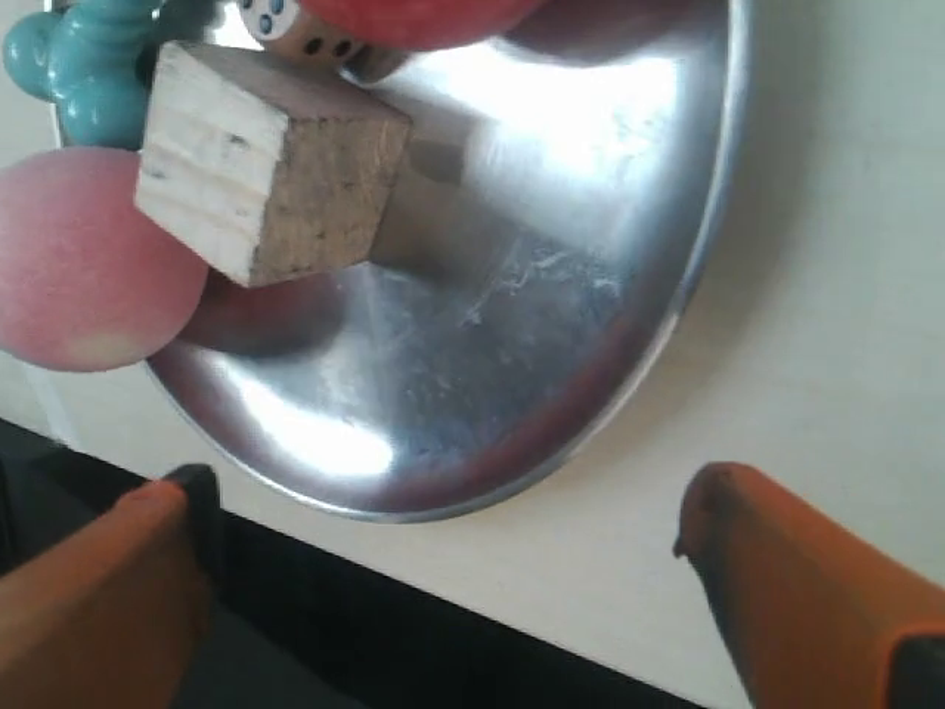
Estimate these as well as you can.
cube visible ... yes
